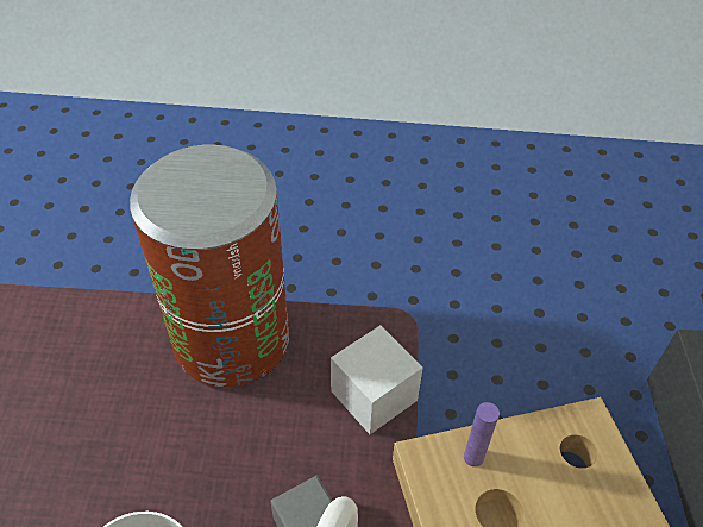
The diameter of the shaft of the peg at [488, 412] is 1.0 cm.
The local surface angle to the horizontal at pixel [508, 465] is 0°.
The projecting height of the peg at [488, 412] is 4.5 cm.
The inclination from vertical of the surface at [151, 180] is 90°.
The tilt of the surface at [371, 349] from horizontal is 0°.
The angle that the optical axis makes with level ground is 50°.
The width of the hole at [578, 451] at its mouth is 1.8 cm.
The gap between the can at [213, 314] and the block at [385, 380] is 3.3 cm.
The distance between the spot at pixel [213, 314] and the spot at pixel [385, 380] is 9.2 cm.
